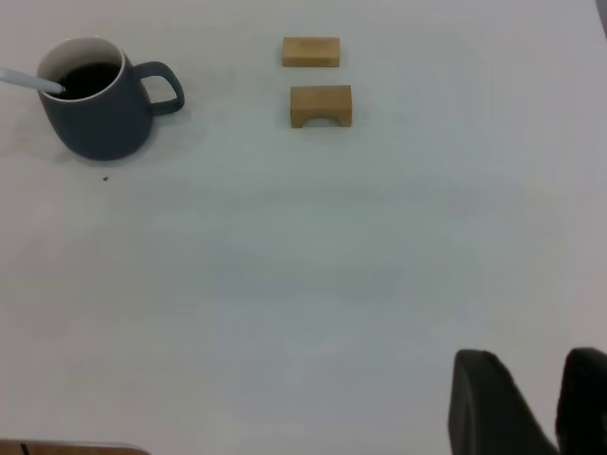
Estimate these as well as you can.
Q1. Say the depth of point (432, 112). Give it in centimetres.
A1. It's roughly 58.9 centimetres from the lens.

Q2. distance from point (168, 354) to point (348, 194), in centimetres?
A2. Somewhere around 21.7 centimetres.

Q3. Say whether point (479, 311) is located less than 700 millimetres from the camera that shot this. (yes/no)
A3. yes

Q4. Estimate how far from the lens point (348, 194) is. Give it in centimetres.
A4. 54.3 centimetres from the camera.

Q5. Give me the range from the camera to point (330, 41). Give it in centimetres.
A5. The camera is 62.4 centimetres from point (330, 41).

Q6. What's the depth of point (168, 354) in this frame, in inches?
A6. About 18.6 inches from the camera.

